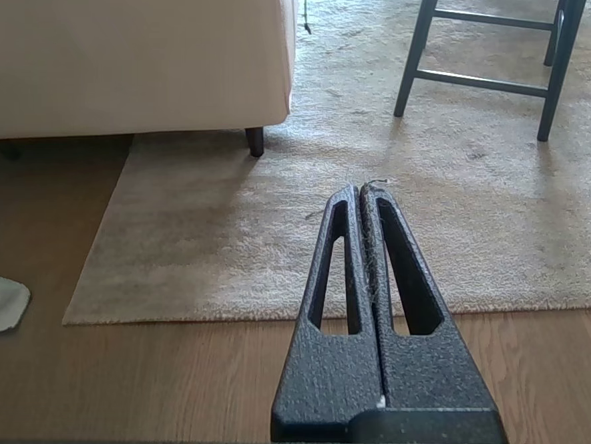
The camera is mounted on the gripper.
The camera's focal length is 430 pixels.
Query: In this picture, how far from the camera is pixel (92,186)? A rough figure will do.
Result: 1087 mm.
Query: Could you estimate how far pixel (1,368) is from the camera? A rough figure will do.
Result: 818 mm.
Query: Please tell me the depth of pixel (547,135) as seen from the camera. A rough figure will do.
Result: 1037 mm.
